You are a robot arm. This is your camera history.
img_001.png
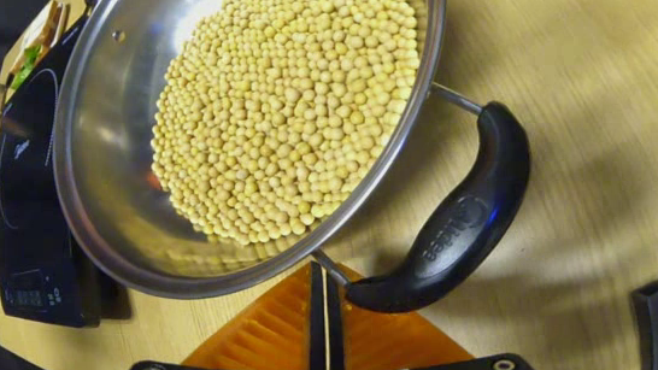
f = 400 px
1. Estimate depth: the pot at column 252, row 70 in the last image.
207 mm
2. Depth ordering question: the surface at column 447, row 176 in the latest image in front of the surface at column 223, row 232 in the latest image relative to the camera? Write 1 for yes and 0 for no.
1
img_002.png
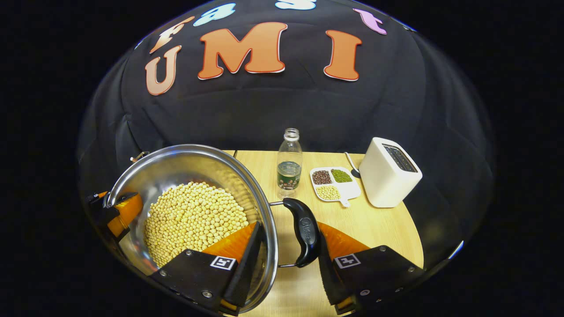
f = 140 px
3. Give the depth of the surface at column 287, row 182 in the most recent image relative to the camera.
327 mm
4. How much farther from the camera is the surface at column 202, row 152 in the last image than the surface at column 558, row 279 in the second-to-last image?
41 mm
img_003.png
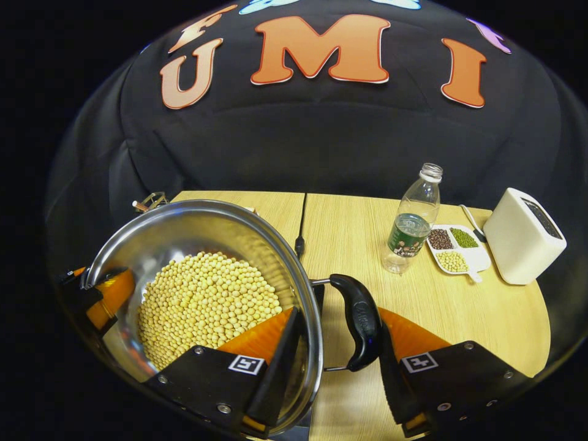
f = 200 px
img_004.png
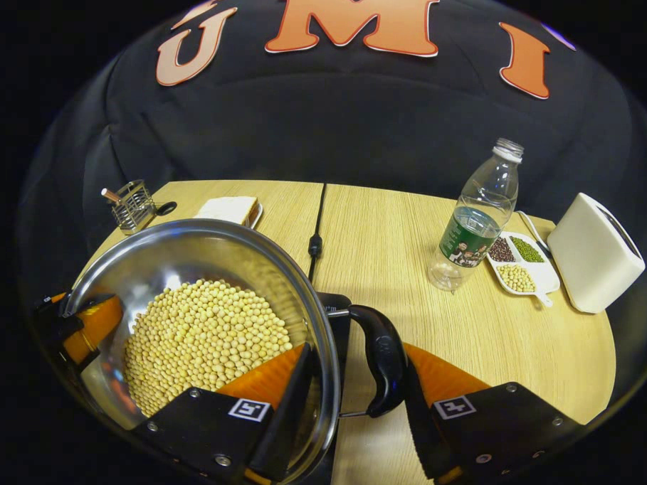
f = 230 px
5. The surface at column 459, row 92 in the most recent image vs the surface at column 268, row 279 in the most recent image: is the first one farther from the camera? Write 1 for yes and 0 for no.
1
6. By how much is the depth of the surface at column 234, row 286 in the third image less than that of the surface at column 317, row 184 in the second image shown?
222 mm
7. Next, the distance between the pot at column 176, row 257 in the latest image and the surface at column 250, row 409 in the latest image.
200 mm
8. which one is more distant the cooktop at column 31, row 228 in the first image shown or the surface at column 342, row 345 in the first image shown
the cooktop at column 31, row 228 in the first image shown
